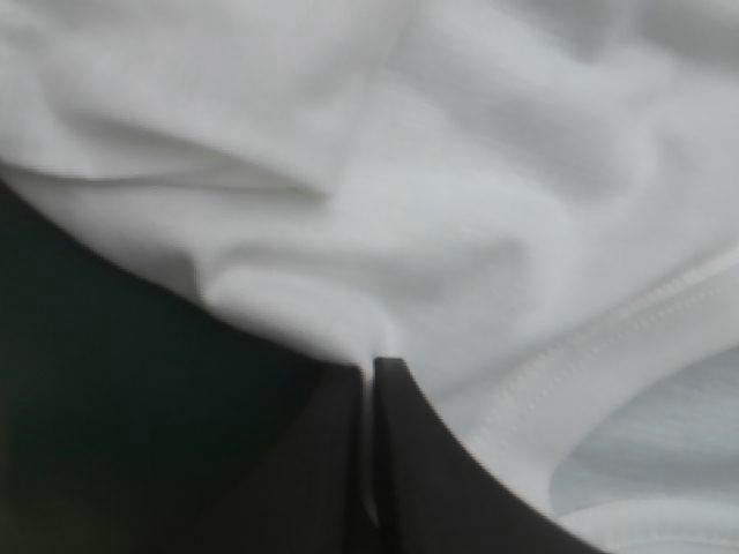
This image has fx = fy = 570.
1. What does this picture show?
It shows a blurry close-up of a wrinkled white garment with a stitched band, its edge meeting dark gripper-like tips against a dark background.
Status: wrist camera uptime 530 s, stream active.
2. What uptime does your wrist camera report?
530 s
3. What distance separates the T-shirt near <462, 174> from the spot at pixel <35, 357>?
Around 95 mm.
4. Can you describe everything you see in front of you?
A piece of white fabric with soft folds fills most of the view, with a stitched, curved band like a shirt's neckline at the lower right. The area at the lower left is very dark, and dark shapes that look like gripper fingertips reach up from the bottom to the edge of the cloth. The image is rather blurry.
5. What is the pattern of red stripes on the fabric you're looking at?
The fabric has no red stripes; it is plain white.
6. Is the separation between the spot at pixel <494, 394> and the camera under 200 mm? Write 1 for yes and 0 for no.
1
7. Need depth of the T-shirt near <462, 174> from the camera.
Around 129 mm.
